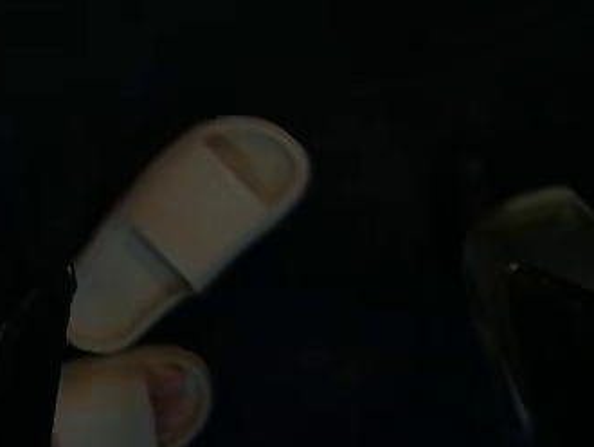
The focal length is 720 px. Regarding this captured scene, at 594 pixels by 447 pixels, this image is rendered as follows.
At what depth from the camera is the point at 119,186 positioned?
0.580m

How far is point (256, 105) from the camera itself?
22.27 inches

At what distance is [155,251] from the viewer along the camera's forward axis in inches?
21.24

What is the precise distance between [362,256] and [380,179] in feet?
0.208

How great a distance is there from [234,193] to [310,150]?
8.5cm

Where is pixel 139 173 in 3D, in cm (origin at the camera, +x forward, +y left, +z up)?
(57.7, 12.8, 3.9)

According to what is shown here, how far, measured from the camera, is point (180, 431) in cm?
57.9

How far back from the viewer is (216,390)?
0.605 metres

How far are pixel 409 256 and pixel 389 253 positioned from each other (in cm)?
1.6

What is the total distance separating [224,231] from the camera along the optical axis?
52.1cm

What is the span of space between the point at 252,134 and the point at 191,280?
11.9 centimetres

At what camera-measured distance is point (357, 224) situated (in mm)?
581

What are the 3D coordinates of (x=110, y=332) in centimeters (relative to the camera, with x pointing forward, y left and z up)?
(56.4, 14.7, -8.7)

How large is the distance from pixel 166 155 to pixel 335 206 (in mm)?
139

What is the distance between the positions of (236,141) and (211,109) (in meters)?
0.051

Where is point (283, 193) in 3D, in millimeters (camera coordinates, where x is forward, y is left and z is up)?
(535, 11, 21)

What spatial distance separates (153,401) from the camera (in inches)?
22.43

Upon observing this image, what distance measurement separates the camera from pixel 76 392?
0.558 metres
